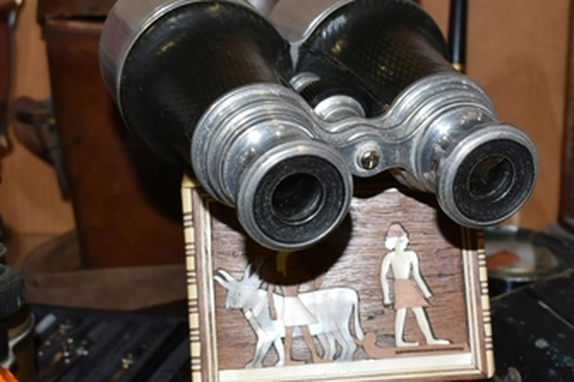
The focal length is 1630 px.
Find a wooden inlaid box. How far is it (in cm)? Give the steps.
Location: (336, 302)
Edges: (189, 305), (487, 295)
Size in the image = √((487 - 189)² + (305 - 295)²) = 298 px
Real size ≈ 10.8 cm
Distance from the camera = focal length · real size / size in the image = 1630 · 10.8 / 298 = 59.1 cm
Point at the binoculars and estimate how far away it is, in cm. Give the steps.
Location: (309, 103)
Edges: (103, 45), (535, 165)
Size in the image = √((535 - 103)² + (165 - 45)²) = 448 px
Real size ≈ 15.1 cm
Distance from the camera = focal length · real size / size in the image = 1630 · 15.1 / 448 = 54.9 cm
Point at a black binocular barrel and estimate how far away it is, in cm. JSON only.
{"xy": [221, 105], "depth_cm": 51.6}
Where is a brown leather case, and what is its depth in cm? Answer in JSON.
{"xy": [83, 98], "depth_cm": 71.2}
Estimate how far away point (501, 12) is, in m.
0.805
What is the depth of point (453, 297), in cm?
60.1
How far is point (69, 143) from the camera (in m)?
0.723
